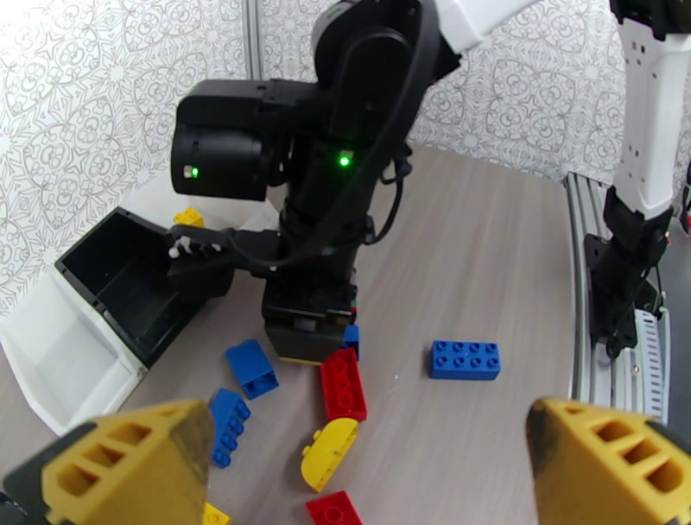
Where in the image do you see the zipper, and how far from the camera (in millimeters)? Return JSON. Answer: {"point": null, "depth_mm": null}
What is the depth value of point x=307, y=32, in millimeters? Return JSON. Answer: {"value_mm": 664}
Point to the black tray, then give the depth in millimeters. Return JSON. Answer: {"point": [129, 285], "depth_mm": 377}
